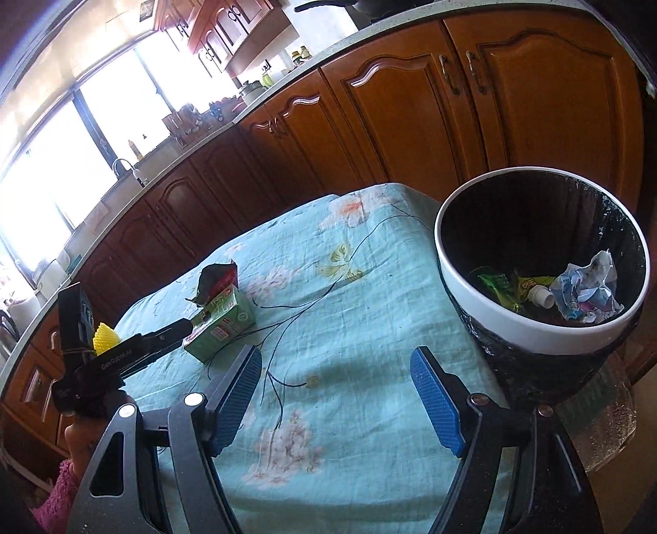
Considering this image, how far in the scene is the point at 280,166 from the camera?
1.315 m

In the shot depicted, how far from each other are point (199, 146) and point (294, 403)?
156.4cm

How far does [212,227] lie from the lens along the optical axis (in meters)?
1.416

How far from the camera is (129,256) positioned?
1.144 m

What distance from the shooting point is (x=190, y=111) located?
1.299 meters

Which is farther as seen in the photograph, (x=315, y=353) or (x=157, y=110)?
(x=157, y=110)

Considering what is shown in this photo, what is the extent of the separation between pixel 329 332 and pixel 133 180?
2.031 meters

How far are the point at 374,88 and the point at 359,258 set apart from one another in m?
0.644

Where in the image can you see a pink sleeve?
[58, 493]

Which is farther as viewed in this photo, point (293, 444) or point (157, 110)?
point (157, 110)

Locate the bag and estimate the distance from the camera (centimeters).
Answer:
(218, 279), 27.9 centimeters

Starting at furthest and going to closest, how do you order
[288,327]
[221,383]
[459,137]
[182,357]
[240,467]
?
[459,137] > [182,357] > [288,327] > [240,467] > [221,383]

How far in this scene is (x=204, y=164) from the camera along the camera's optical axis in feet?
4.106

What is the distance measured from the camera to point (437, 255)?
216 mm

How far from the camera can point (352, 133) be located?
795 mm

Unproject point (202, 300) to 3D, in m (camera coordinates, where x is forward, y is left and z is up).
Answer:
(0.269, 0.154, -0.022)

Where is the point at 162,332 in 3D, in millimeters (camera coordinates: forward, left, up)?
(200, 165, -49)

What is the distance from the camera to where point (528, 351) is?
114 mm

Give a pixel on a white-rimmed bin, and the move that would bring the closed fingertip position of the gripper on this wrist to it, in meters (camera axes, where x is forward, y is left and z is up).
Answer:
(534, 329), offset (-0.025, -0.107, 0.011)

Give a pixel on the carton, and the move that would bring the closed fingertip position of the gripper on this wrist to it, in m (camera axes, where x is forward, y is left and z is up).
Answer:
(222, 325), offset (0.118, 0.119, -0.010)

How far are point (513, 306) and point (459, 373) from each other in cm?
9.7
